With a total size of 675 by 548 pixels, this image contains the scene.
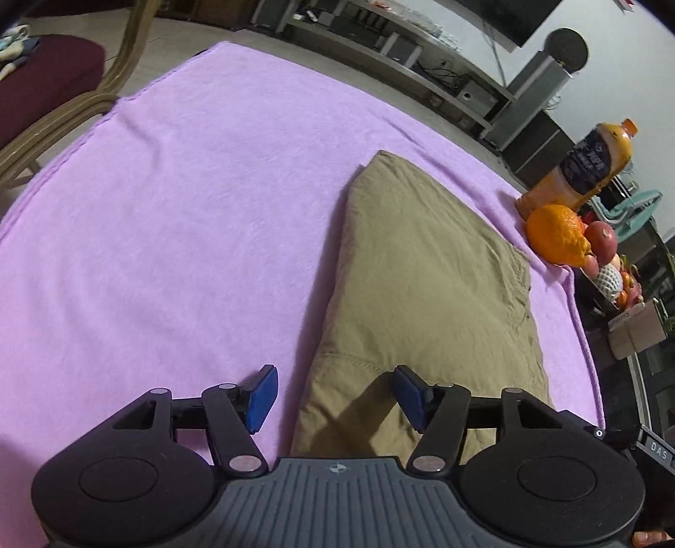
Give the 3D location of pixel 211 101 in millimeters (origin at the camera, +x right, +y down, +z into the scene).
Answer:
(-135, -205, 266)

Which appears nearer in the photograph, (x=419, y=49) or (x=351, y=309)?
(x=351, y=309)

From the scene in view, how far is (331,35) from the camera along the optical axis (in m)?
1.55

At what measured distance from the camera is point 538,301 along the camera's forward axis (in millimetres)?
356

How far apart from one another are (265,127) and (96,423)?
29.0 cm

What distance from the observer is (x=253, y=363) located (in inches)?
6.45

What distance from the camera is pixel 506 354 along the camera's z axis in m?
0.20

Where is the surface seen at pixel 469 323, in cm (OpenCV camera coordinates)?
(8.6, 1.8, 19.6)

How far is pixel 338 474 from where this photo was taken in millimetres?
61

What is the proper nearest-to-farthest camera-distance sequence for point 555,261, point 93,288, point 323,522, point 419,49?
point 323,522 < point 93,288 < point 555,261 < point 419,49

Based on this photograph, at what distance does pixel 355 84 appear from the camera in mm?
1586

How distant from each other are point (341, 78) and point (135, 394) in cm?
196.7

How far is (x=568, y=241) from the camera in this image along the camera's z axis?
1.227 feet

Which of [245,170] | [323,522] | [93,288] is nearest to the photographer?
[323,522]

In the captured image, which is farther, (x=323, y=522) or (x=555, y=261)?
(x=555, y=261)

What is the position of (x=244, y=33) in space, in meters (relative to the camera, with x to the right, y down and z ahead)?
(-0.630, -1.737, 1.466)

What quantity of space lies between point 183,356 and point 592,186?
59.6 cm

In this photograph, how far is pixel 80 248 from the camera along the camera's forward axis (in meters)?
0.14

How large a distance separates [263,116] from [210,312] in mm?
233

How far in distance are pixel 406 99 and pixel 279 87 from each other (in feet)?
6.32

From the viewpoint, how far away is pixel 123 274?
15.0 centimetres

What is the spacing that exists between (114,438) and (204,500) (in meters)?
0.04

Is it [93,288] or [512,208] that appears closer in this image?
[93,288]
